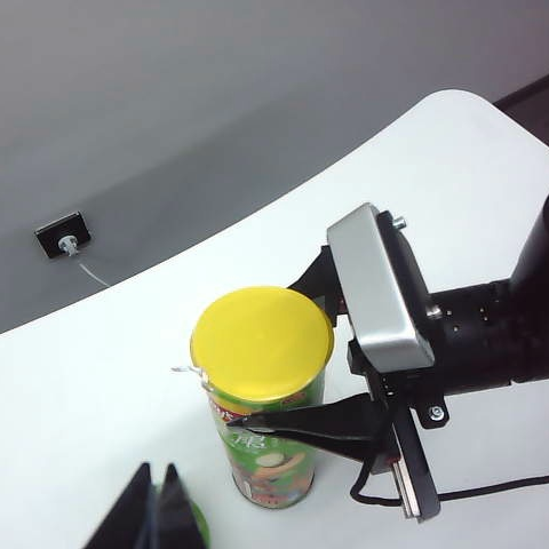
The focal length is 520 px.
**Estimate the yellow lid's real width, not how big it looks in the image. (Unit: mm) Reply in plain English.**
Looks like 74 millimeters.

